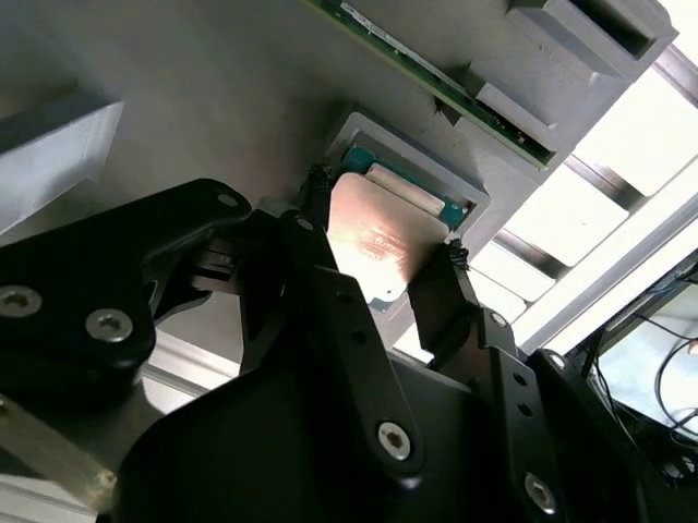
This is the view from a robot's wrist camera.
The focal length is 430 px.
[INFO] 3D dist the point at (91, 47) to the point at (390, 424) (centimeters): 14.8
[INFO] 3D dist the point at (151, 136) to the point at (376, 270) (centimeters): 9.3
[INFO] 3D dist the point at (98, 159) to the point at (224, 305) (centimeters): 7.7
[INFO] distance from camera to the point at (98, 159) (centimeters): 15.5
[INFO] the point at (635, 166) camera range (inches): 6.4
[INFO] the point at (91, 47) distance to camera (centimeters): 13.8
